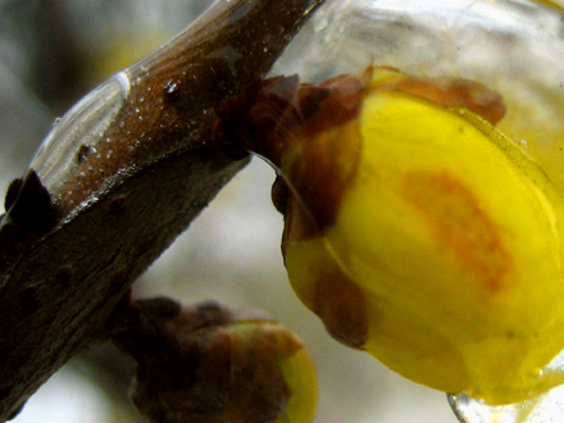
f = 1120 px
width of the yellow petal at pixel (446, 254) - 10 mm.
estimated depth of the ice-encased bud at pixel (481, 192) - 43 mm.
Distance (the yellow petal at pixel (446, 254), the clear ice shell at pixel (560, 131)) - 6 mm.
